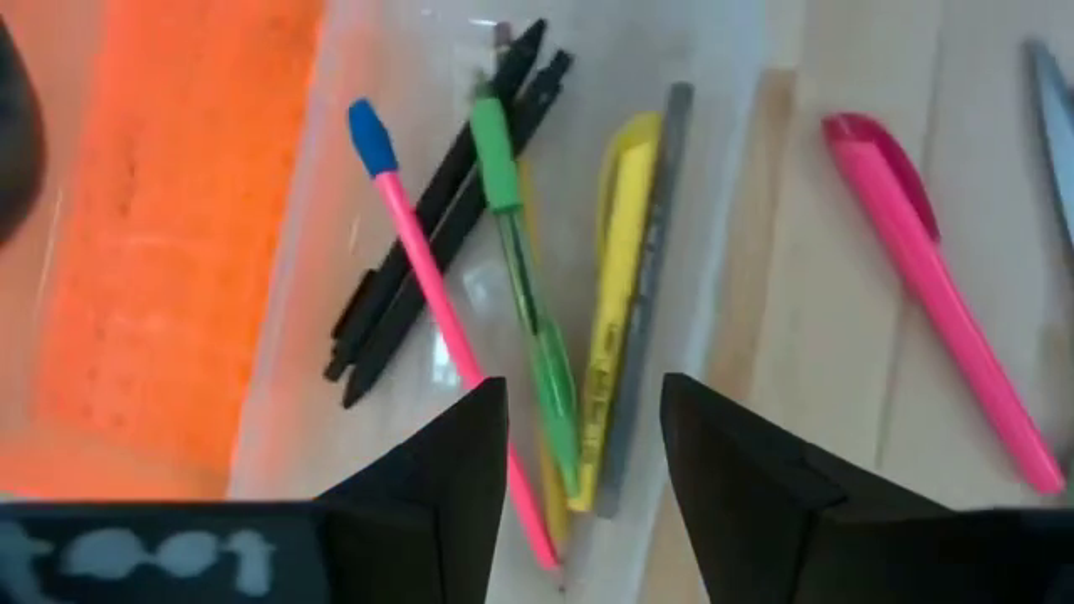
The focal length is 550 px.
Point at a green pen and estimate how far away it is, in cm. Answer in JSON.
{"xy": [546, 349], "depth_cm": 18.1}
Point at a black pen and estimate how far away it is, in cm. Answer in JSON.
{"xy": [542, 93], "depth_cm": 17.7}
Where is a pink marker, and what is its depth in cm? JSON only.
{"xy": [875, 165], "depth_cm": 17.4}
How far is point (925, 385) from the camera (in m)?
0.180
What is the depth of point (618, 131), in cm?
18.9
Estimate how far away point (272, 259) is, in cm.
20.9
